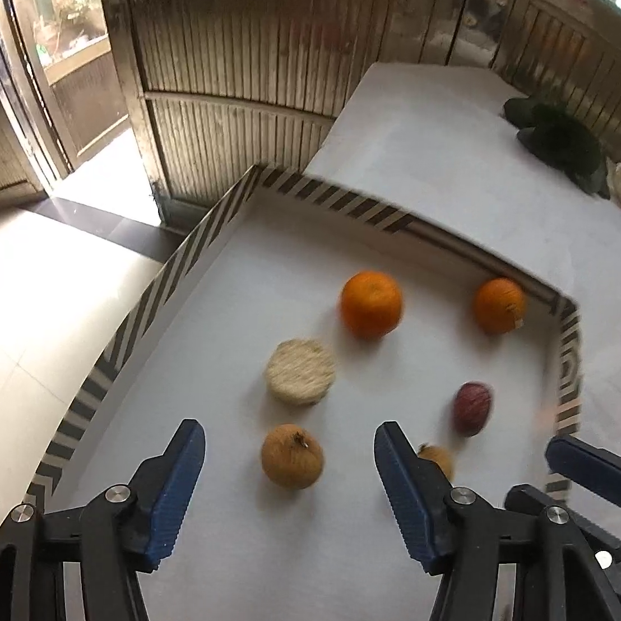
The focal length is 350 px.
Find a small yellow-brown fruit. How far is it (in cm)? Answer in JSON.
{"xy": [291, 451], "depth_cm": 13.5}
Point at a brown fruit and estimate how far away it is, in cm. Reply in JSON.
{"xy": [471, 408], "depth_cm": 15.1}
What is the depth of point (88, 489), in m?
0.142
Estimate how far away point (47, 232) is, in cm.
123.8
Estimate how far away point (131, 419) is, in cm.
15.9
